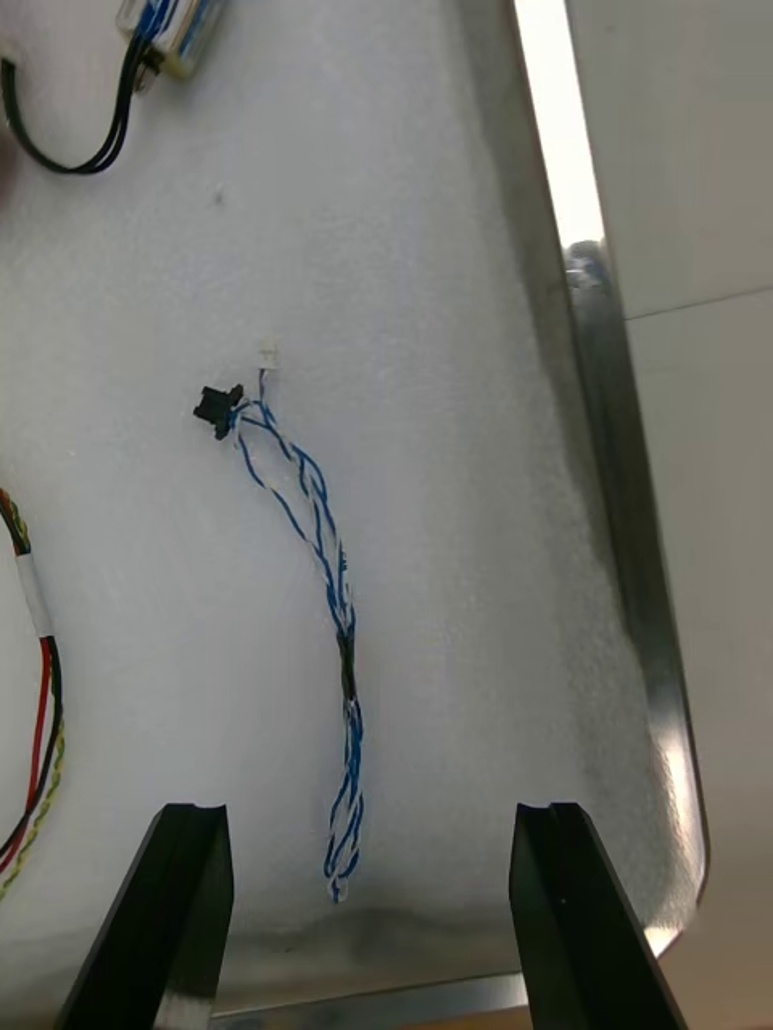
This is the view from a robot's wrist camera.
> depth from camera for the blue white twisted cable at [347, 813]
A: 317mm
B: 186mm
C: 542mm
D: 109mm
B
